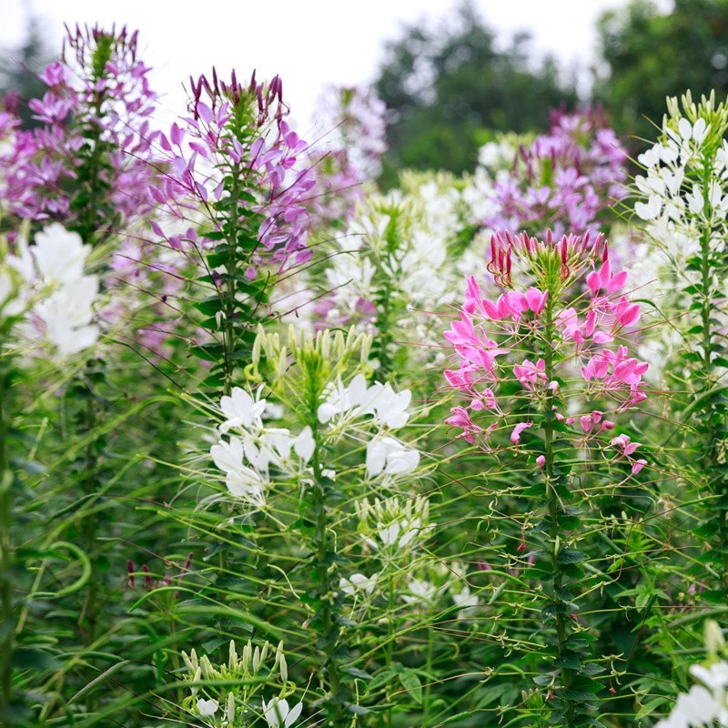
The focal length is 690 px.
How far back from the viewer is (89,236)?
248 cm

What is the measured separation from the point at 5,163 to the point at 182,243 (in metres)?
1.15

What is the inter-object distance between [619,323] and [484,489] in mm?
538

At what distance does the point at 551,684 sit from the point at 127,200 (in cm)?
216

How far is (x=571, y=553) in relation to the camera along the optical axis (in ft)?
5.04

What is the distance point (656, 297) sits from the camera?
6.72 feet

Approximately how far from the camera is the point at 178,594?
2.12 m

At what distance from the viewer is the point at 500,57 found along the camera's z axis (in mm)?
27828

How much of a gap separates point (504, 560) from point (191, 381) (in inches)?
65.0

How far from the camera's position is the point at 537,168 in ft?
12.4

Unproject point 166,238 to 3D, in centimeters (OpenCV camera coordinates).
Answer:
(-53, -34, 187)

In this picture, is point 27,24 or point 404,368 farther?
point 27,24

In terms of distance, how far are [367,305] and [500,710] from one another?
1564mm

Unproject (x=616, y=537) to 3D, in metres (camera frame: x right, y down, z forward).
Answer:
(0.78, 0.53, 2.14)

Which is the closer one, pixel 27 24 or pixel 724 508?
pixel 724 508

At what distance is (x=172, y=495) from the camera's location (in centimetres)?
275

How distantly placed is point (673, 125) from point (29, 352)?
168cm

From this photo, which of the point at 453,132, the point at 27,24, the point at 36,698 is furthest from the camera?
the point at 27,24

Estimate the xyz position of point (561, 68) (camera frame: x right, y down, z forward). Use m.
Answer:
(6.45, -9.62, 22.58)

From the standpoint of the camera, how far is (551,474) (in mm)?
1556

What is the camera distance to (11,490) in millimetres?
1018

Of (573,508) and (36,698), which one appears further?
(573,508)

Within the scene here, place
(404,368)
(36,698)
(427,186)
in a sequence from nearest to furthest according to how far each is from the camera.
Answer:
1. (36,698)
2. (404,368)
3. (427,186)
